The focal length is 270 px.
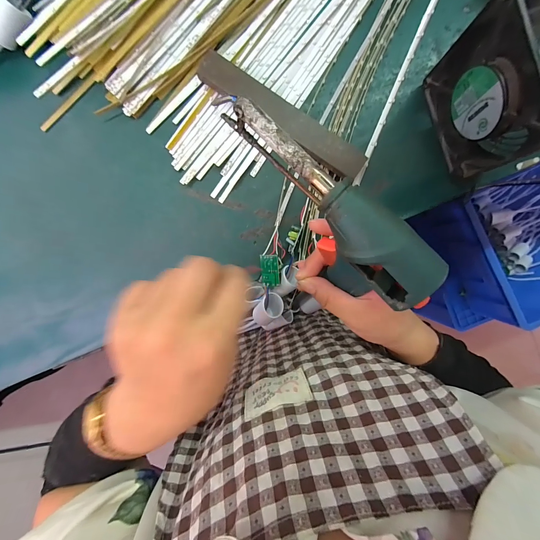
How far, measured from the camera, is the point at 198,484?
0.207 meters

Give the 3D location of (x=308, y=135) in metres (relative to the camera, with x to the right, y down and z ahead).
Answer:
(0.041, -0.144, 0.291)

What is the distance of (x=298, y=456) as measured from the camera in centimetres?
19.1

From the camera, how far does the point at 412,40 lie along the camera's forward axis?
302mm

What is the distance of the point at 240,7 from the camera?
298mm

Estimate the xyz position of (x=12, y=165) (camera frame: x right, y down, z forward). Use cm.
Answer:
(-30.6, -12.4, 32.3)

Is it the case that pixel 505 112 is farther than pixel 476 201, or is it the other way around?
pixel 476 201

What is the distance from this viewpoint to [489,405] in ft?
0.730

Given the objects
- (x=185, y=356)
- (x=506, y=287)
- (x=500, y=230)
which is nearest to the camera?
(x=185, y=356)

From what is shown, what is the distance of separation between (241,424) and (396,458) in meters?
0.117

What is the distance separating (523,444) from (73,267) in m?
0.458

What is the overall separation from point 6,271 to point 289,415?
0.378m

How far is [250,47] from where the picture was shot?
30.4 centimetres

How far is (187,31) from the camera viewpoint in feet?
0.973

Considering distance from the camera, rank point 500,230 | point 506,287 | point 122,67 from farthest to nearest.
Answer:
1. point 500,230
2. point 506,287
3. point 122,67

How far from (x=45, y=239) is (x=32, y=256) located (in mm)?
26

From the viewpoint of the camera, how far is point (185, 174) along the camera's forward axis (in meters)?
0.311

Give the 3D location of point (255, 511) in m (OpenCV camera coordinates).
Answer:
(-0.009, 0.153, 0.173)

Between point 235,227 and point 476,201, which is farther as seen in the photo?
point 476,201

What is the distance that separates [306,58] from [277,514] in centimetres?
41.1

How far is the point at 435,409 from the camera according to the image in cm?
20.1

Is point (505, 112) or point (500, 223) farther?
point (500, 223)
